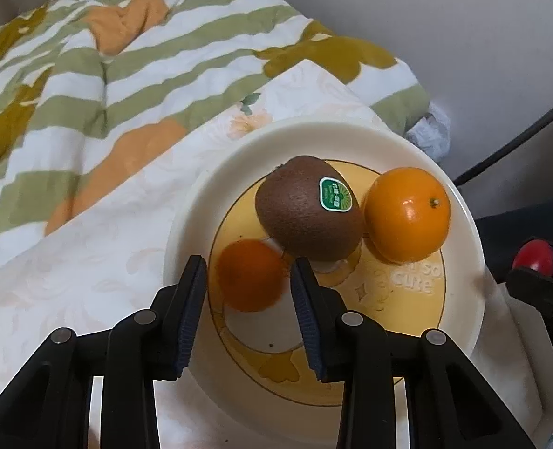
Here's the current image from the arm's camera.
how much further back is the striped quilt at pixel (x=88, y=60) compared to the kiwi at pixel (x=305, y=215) 249 millimetres
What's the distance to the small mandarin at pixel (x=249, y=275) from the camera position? 141 millimetres
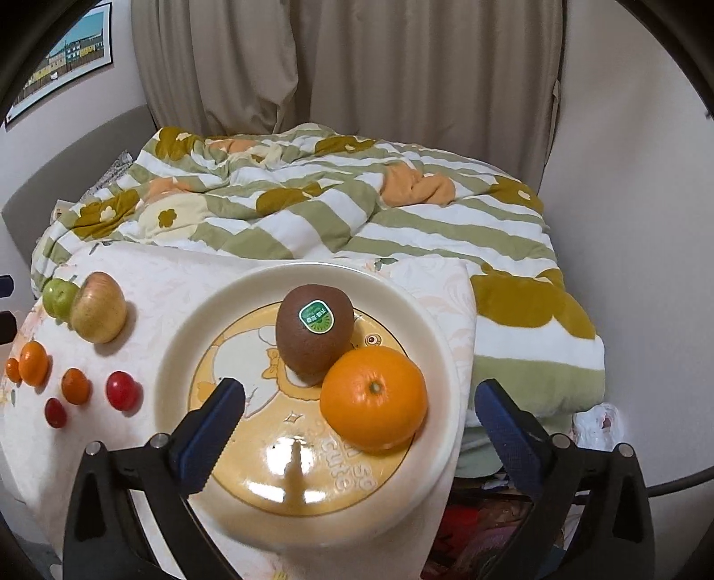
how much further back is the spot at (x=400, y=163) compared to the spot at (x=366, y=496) 620 millimetres
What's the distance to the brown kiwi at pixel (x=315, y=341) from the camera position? 159 millimetres
